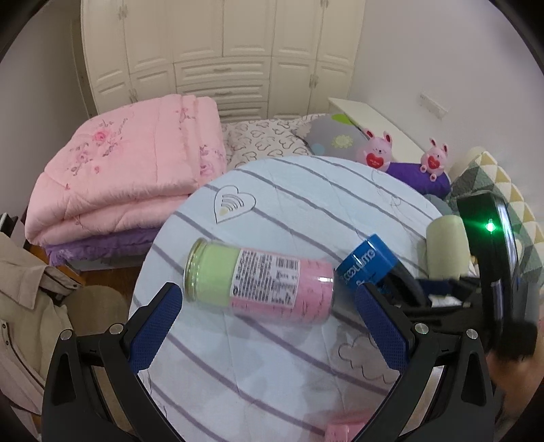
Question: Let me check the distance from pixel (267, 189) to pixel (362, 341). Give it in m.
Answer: 0.25

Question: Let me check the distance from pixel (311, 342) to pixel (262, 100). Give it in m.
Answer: 1.86

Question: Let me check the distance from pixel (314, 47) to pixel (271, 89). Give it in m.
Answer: 0.56

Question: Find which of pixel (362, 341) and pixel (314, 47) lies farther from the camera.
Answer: pixel (314, 47)

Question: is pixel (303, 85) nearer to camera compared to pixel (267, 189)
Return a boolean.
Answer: false

